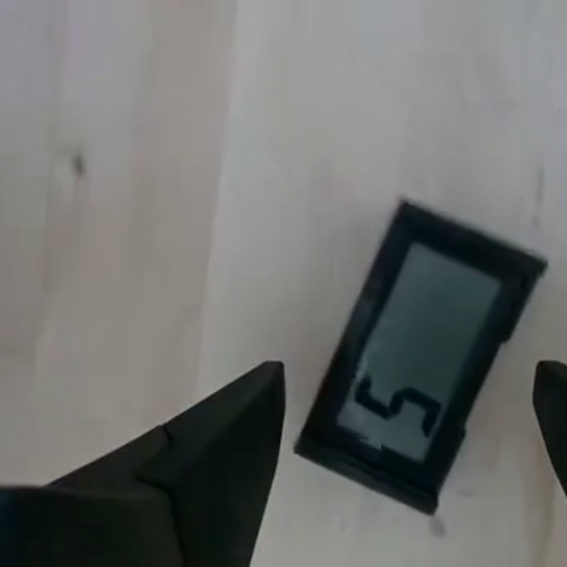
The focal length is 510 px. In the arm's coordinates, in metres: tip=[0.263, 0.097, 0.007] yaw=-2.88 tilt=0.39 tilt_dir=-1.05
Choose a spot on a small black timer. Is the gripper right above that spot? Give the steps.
Small black timer: pixel (419, 355)
Where the gripper would land: (407, 376)
Error right in the image: about 0.003 m
Error up in the image: about 0.004 m
Image right, in the arm's axes = (cos(yaw), sin(yaw)) = (cos(-2.88), sin(-2.88)) = (-0.966, -0.259)
Image up, in the arm's axes = (-sin(yaw), cos(yaw)) = (0.259, -0.966)
Move = error right * image right + error up * image up = 0.003 * (-0.966, -0.259) + 0.004 * (0.259, -0.966) = (-0.002, -0.005) m
Target = tip + move = (0.263, 0.097) + (-0.002, -0.005) = (0.261, 0.092) m
Length of the move = sqrt((-0.002)^2 + (-0.005)^2) = 0.005 m
Lined up (within 0.02 m)? 0.005 < 0.02, so yes
